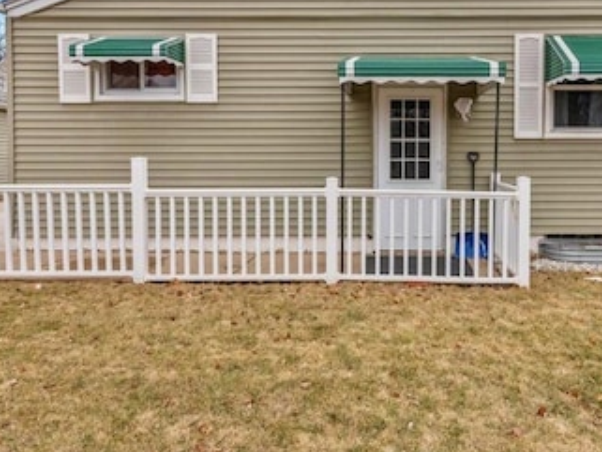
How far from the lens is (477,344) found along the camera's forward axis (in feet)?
12.9

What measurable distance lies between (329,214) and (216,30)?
10.8ft

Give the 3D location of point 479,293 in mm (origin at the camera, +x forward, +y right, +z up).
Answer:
(5073, 1828, -676)

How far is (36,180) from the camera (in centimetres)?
752

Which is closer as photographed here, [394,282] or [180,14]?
[394,282]

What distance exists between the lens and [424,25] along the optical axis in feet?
21.1

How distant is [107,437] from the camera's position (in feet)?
10.1

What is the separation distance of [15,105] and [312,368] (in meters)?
5.93

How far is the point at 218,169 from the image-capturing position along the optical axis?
716 centimetres

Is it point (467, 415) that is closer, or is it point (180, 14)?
point (467, 415)

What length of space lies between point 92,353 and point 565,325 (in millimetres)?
3753

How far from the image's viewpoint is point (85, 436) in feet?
10.2

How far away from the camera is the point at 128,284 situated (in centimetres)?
590

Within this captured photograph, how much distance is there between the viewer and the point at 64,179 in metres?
7.47

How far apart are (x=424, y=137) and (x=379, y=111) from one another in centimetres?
70

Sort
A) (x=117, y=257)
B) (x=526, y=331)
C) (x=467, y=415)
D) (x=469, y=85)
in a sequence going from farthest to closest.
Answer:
(x=117, y=257) → (x=469, y=85) → (x=526, y=331) → (x=467, y=415)

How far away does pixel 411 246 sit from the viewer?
6701 millimetres

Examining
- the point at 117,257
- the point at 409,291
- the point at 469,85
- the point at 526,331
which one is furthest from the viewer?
the point at 117,257

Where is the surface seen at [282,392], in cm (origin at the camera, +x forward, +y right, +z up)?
(343, -8, -103)

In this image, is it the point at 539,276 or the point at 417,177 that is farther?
the point at 417,177

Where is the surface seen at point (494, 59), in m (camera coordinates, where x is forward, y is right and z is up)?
(6.29, 2.59, 2.23)

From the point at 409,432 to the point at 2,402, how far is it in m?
2.44

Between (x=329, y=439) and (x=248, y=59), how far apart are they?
5.28m
